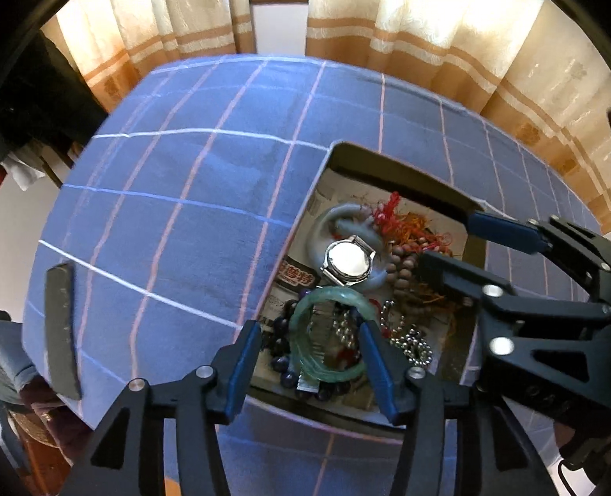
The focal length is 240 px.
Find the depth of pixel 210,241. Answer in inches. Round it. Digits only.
8
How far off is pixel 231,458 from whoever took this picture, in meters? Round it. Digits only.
0.13
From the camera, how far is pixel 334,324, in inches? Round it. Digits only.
7
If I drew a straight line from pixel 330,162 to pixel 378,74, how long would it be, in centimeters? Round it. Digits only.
22
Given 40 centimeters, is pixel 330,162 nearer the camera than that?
Yes
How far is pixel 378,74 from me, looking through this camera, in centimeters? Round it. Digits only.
28
